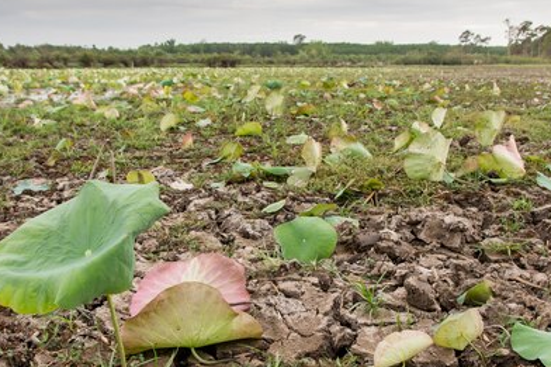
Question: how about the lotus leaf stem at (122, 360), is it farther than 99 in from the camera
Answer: no

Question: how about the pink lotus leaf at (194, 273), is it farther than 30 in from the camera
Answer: yes

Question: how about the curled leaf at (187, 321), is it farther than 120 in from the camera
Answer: no

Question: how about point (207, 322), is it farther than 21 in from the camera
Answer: yes

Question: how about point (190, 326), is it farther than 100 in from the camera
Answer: no

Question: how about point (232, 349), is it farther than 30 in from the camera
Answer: yes

